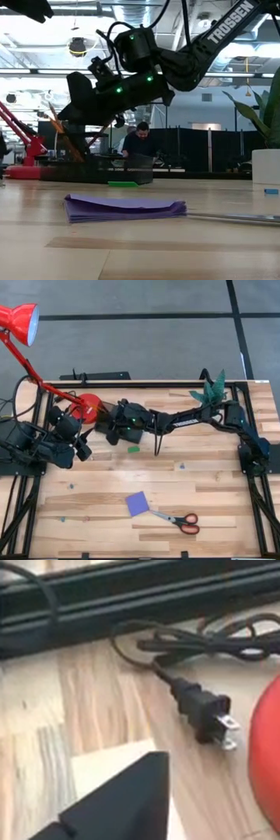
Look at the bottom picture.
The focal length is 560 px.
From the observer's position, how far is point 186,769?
0.916 ft

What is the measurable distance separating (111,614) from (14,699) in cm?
8.6

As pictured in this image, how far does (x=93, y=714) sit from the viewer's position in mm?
321

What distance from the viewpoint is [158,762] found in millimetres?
101

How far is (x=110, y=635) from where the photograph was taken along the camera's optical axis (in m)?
0.379

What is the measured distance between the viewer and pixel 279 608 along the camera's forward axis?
1.236 ft

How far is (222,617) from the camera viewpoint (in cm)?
37.6

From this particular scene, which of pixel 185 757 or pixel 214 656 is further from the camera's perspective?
pixel 214 656

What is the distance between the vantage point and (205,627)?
0.364 metres

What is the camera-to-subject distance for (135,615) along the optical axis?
37.8cm

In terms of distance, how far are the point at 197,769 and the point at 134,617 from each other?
0.456 feet

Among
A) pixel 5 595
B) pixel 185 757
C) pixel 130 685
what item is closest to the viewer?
pixel 185 757

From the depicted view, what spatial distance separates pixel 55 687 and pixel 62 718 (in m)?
0.031

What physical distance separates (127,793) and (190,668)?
256mm

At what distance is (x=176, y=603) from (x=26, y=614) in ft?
0.334

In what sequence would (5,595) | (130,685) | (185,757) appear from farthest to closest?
(5,595)
(130,685)
(185,757)

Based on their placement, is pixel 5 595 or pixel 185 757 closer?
pixel 185 757

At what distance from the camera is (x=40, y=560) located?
47.1cm

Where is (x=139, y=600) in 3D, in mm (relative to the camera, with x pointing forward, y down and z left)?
(386, -69, 0)

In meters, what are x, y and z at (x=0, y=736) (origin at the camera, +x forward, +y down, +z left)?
(0.318, 0.020, 0.076)

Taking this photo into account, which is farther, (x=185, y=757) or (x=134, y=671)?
(x=134, y=671)

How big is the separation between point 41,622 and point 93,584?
0.173 feet

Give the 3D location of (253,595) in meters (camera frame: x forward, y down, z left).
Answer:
(0.380, -0.073, -0.080)
